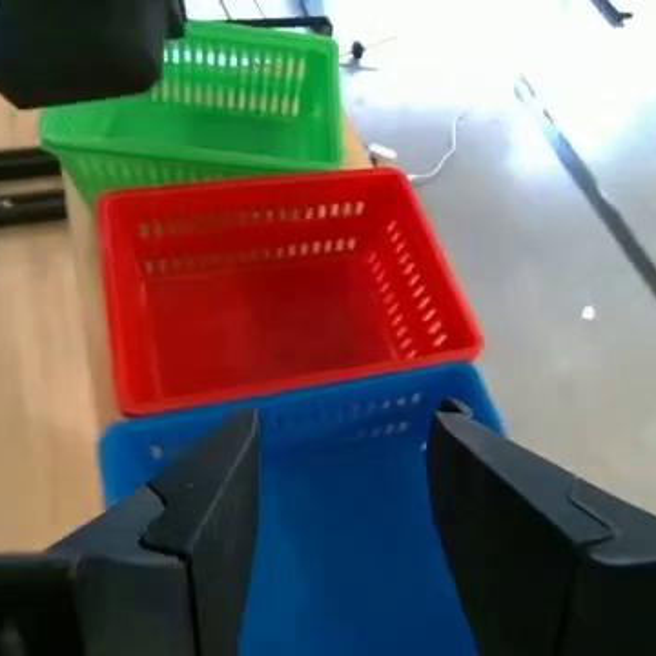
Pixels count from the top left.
how much sideways and how much vertical for the gripper to target the blue basket located at (299,492)
A rough figure will do.
Left: 0.01 m and down: 0.11 m
how far do I still have to push forward to be even with the blue basket located at (299,492)
A rough figure will do.
Approximately 0.14 m
